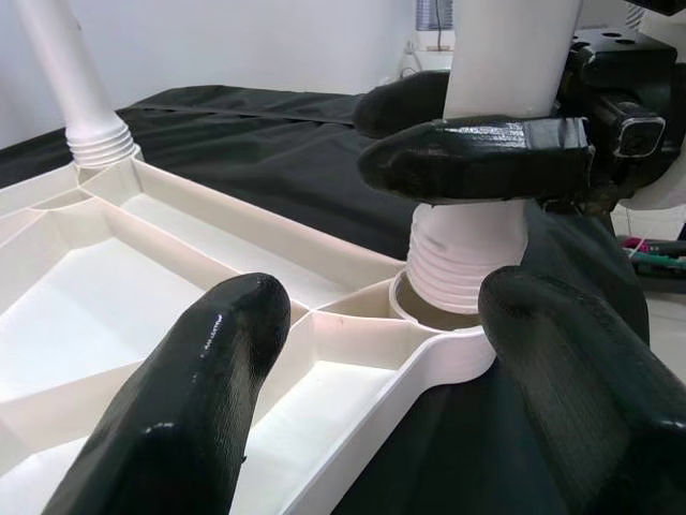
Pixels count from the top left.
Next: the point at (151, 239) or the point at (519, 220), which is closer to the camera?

the point at (519, 220)

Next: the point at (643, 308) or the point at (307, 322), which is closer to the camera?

the point at (307, 322)

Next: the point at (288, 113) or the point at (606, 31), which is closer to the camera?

the point at (606, 31)

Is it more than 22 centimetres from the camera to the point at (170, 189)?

yes

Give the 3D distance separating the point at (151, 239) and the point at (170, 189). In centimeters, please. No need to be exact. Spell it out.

seven centimetres

